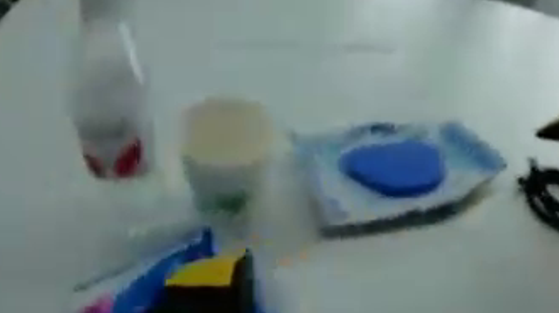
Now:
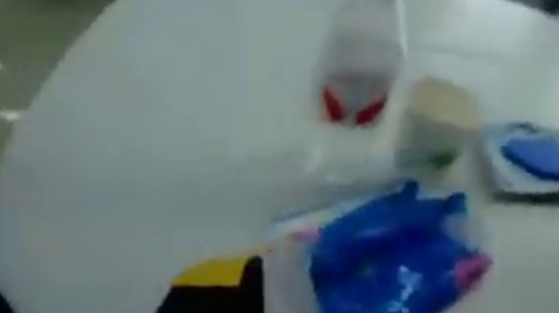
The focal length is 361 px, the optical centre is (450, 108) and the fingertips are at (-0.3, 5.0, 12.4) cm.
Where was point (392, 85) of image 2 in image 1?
[147, 127]
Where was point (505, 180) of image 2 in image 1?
[337, 209]
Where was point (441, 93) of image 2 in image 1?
[219, 123]
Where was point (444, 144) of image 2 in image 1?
[229, 186]
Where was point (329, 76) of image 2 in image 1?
[79, 129]
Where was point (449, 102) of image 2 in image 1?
[227, 131]
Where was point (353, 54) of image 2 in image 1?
[87, 102]
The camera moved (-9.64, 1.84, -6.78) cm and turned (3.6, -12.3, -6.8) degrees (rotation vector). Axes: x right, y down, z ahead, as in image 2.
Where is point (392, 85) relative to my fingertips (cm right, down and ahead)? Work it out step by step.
Match in image 1: (147, 127)
Lens distortion: too large to triangulate
Depth ≈ 24.2 cm
Right of the camera = (x − centre x) × depth / focal length = (392 − 450) × 24.2 / 361 = -3.9 cm
Down from the camera = (y − centre y) × depth / focal length = (85 − 108) × 24.2 / 361 = -1.5 cm
From the fingertips = (right, down, depth) − fingertips = (-3.9, -1.5, 24.2) − (-0.3, 5.0, 12.4) = (-3.6, -6.5, 11.8) cm
Between the fingers? no
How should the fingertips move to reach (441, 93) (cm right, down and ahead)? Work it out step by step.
Match in image 1: (219, 123)
Lens distortion: too large to triangulate
Depth ≈ 29.7 cm
Right of the camera = (x − centre x) × depth / focal length = (441 − 450) × 29.7 / 361 = -0.7 cm
Down from the camera = (y − centre y) × depth / focal length = (93 − 108) × 29.7 / 361 = -1.2 cm
From the fingertips = (right, down, depth) − fingertips = (-0.7, -1.2, 29.7) − (-0.3, 5.0, 12.4) = (-0.4, -6.2, 17.3) cm
Between the fingers? no
